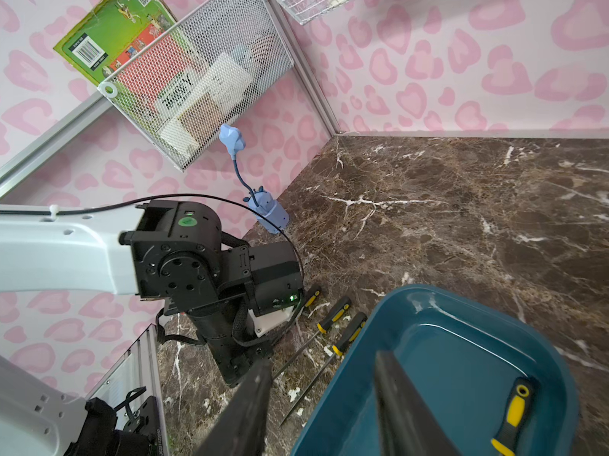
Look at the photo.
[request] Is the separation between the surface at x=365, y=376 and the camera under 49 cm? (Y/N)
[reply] Y
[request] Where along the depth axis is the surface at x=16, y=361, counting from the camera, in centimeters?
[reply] approx. 56.1 cm
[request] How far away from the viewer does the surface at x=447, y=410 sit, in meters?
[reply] approx. 0.246 m
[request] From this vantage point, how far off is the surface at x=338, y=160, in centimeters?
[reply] approx. 67.1 cm
